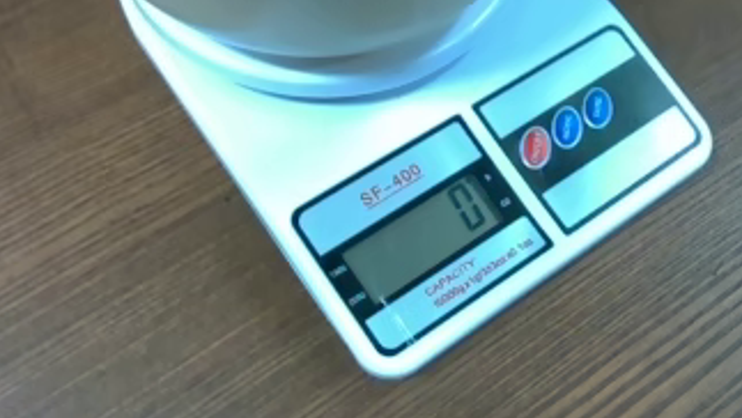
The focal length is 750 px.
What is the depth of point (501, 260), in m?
0.244
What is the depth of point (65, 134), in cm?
26.0
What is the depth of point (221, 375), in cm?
23.7
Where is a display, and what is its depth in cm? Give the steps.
Pixel: (414, 244)
Endpoints: (359, 279), (485, 195)
Apparent span = √((485 − 359)² + (279 − 195)²) = 151 px
Real span ≈ 5.0 cm
Distance = focal length × real span ÷ apparent span = 750 × 5.0 ÷ 151 = 24.8 cm
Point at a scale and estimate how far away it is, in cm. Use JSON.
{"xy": [444, 161], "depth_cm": 25.0}
